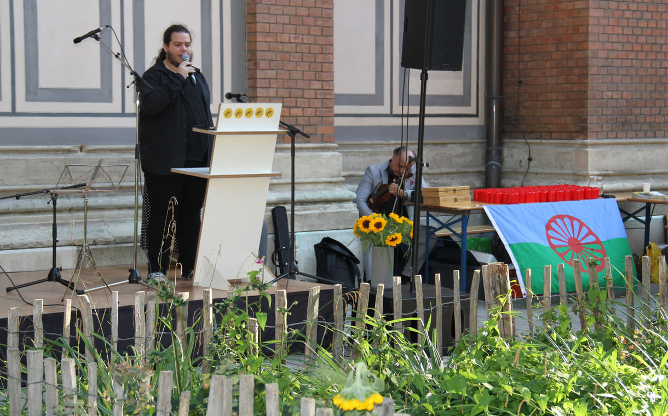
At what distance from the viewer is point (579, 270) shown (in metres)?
8.01

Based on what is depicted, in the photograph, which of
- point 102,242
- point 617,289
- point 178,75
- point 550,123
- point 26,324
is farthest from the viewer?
point 550,123

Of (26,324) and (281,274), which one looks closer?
(26,324)

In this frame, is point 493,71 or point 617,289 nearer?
point 617,289

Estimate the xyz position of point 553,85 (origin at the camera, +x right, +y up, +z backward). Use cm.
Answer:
(222, 123, -1633)

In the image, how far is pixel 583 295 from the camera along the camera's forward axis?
7.80m

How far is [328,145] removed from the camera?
1370 centimetres

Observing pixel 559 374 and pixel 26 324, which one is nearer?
pixel 559 374

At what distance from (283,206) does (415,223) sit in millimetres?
3775

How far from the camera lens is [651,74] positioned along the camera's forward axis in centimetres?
1655

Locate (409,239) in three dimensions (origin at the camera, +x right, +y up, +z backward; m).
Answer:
(0.52, -0.22, -11.20)

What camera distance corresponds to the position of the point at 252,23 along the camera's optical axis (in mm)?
13094

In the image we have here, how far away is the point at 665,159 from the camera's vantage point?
16750mm

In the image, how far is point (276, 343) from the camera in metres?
6.90

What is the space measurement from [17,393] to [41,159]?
604 cm

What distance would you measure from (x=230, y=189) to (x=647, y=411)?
14.3 feet

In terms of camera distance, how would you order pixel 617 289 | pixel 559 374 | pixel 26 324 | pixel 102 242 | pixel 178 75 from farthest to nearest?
pixel 617 289 → pixel 102 242 → pixel 178 75 → pixel 26 324 → pixel 559 374

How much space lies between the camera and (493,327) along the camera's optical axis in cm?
679

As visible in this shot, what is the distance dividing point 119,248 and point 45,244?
70cm

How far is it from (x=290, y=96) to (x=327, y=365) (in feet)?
23.6

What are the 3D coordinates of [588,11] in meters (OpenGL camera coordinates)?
(2.43, 1.88, -15.50)

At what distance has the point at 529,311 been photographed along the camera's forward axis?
25.5 ft

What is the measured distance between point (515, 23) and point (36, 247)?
7.11m
